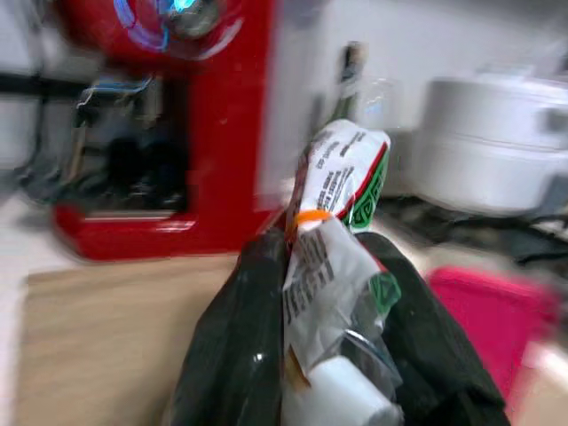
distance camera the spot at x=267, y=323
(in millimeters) About 61mm.
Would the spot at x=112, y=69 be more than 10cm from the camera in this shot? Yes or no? Yes.
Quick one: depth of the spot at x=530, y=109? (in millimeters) About 423mm.
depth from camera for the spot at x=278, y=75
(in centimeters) About 34.0cm.
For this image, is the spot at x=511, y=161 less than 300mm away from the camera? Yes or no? No.
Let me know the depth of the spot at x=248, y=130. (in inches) About 13.4in.
